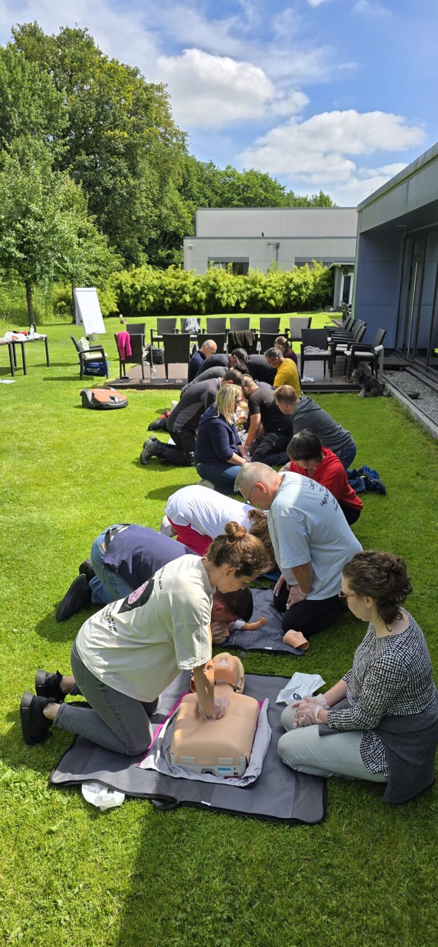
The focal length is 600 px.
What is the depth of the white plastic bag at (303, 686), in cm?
360.4
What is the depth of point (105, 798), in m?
2.889
